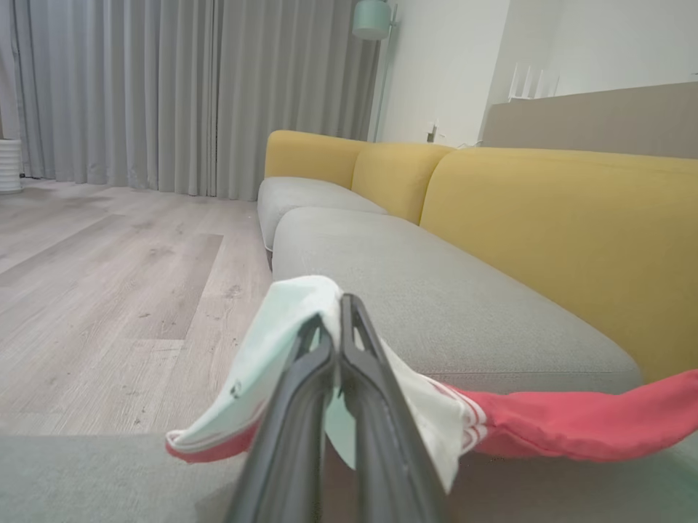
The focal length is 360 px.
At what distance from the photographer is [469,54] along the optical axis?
1.879 meters

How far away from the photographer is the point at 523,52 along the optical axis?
1.657 meters

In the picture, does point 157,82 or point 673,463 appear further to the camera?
point 157,82

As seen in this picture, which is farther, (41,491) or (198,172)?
(198,172)

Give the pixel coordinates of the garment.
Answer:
(582, 425)

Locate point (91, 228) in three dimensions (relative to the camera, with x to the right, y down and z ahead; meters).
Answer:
(-1.402, -0.182, 1.864)

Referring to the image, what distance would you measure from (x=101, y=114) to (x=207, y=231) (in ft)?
6.059

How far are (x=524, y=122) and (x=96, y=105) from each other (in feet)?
10.802

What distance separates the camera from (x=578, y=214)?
0.808 m

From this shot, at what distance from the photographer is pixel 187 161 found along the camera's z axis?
10.518ft

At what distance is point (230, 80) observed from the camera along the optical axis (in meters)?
3.104

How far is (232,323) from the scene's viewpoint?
1.143m

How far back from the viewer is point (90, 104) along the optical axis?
9.508ft

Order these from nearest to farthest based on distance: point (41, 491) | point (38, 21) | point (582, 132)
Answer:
1. point (41, 491)
2. point (582, 132)
3. point (38, 21)

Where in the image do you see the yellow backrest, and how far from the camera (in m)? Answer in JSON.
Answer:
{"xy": [596, 240], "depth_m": 0.754}

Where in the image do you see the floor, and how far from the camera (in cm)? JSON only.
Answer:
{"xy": [51, 290], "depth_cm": 114.8}

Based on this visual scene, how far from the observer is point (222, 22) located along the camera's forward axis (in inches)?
116.56

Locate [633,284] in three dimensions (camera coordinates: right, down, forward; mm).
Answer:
(531, 43, 666)

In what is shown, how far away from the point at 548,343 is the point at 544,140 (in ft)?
3.494

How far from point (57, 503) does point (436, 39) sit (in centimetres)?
266.5
